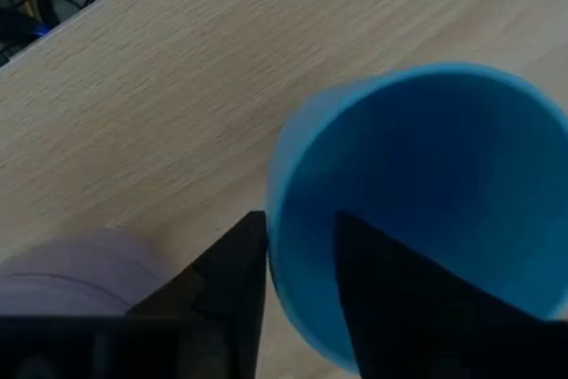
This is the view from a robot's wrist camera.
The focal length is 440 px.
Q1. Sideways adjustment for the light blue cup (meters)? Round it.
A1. right: 0.05 meters

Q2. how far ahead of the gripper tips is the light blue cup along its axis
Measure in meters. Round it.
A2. 0.03 meters

